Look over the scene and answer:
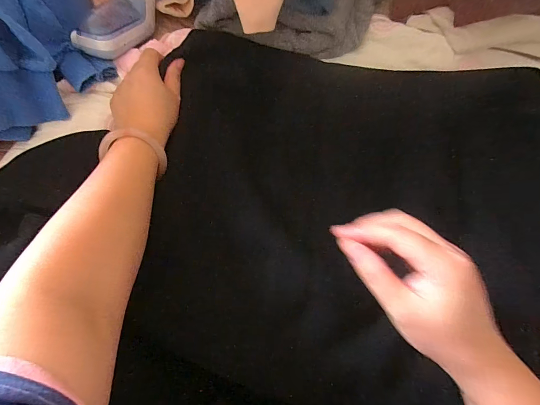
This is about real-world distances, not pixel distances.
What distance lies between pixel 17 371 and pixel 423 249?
253mm

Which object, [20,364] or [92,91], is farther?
[92,91]

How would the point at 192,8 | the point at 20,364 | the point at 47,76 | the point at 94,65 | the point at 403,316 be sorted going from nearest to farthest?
the point at 20,364
the point at 403,316
the point at 47,76
the point at 94,65
the point at 192,8

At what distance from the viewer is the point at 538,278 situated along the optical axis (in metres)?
0.383

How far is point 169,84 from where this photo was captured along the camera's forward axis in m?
0.376

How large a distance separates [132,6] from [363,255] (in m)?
0.414

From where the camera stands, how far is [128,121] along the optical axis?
34.6 centimetres

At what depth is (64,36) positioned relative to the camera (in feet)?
1.170

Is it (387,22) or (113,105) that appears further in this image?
(387,22)

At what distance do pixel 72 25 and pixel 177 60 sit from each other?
0.136 meters

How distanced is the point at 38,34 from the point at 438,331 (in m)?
0.470

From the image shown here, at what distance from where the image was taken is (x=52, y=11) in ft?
1.127

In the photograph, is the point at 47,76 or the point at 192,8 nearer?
the point at 47,76

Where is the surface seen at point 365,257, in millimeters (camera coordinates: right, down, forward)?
(70, 41, 245)

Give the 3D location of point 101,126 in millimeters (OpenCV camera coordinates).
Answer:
(-210, -94, 371)

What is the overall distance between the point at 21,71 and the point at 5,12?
0.191ft

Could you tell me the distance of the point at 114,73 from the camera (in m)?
0.384

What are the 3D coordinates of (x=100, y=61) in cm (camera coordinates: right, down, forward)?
(-21.3, -17.6, 37.2)

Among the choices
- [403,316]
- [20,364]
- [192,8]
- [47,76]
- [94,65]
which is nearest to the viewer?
[20,364]

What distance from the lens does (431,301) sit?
0.731 feet

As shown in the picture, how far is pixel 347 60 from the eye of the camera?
1.426 feet

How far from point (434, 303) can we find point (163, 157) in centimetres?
28.2

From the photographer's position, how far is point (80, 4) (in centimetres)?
37.4
